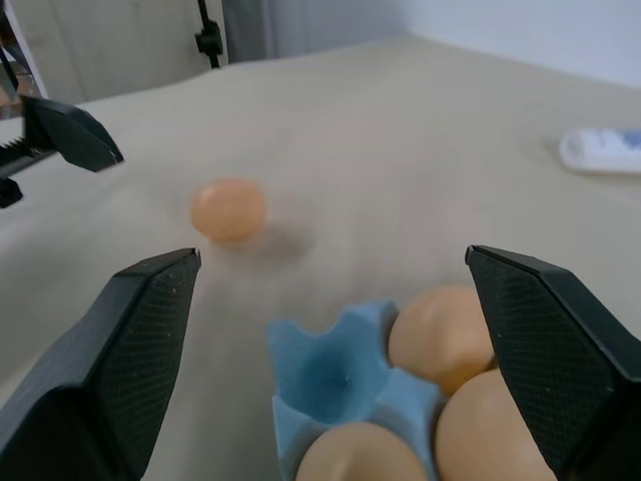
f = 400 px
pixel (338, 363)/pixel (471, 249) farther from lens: Pixel (338, 363).
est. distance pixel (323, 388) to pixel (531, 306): 113 mm.
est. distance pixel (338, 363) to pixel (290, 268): 88 mm.
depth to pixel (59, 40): 780 mm.
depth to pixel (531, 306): 75 mm.
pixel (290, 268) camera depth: 252 mm.
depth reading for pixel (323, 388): 168 mm.
